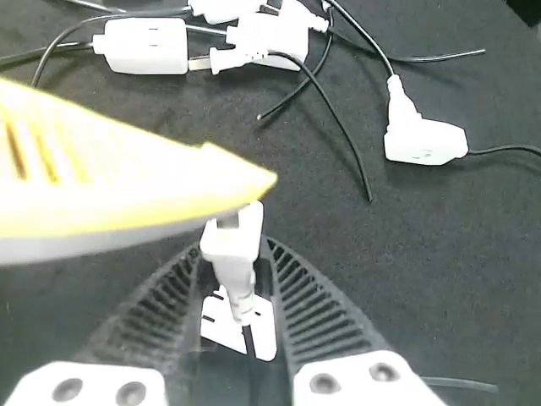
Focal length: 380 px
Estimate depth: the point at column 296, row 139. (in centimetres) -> 26.3 cm
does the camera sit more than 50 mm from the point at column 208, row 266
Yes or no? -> Yes
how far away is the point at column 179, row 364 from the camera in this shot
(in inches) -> 3.2 in
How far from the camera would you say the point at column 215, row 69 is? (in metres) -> 0.252 m
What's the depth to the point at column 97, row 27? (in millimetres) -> 260 mm
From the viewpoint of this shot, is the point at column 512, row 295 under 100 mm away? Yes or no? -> No
